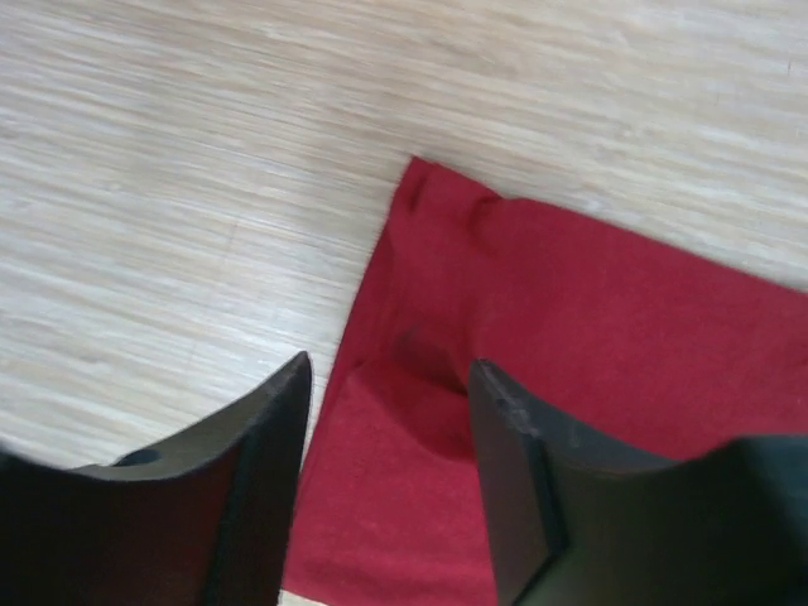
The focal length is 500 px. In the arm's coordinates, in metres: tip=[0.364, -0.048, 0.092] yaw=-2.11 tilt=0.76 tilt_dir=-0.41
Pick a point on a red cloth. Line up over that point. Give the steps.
Red cloth: pixel (669, 347)
Going straight down, the gripper lands at: (416, 324)
Gap right in the image ~ 0.112 m
Gap up in the image ~ -0.009 m
Image right, in the arm's axes = (cos(yaw), sin(yaw)) = (cos(-2.11), sin(-2.11)) = (-0.513, -0.858)
Image up, in the arm's axes = (-sin(yaw), cos(yaw)) = (0.858, -0.513)
Move = gap right * image right + gap up * image up = 0.112 * (-0.513, -0.858) + (-0.009) * (0.858, -0.513) = (-0.065, -0.091) m
Target = tip + move = (0.364, -0.048) + (-0.065, -0.091) = (0.299, -0.139) m
Distance to move = sqrt((-0.065)**2 + (-0.091)**2) = 0.112 m
Lined up before the move (within 0.02 m)? 0.112 >= 0.02, so no
